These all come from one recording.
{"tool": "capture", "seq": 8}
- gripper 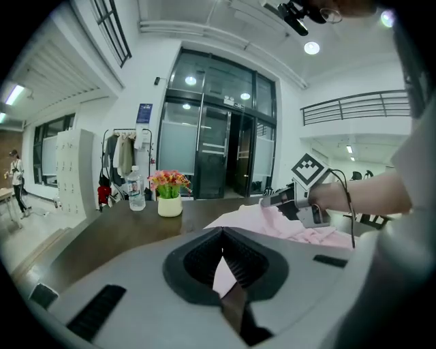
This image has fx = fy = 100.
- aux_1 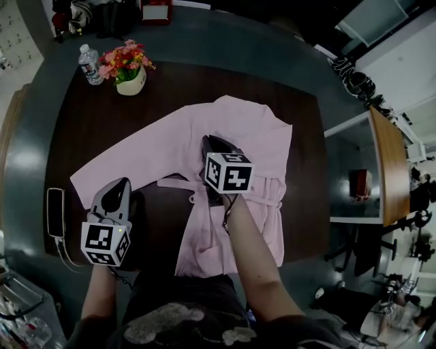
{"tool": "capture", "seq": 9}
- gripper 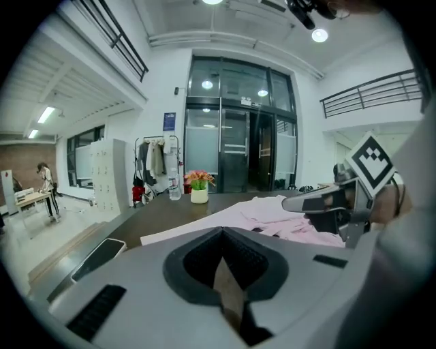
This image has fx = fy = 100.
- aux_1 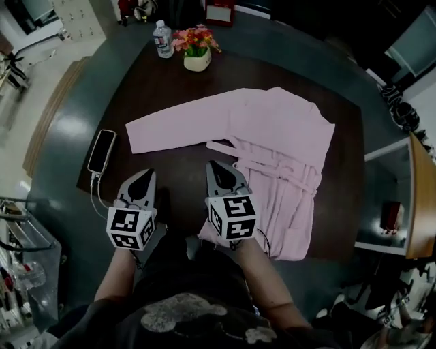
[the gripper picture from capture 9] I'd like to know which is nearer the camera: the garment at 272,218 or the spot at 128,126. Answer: the garment at 272,218
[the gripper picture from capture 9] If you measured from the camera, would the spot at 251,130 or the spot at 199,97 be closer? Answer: the spot at 199,97
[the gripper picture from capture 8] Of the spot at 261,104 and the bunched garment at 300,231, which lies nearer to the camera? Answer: the bunched garment at 300,231
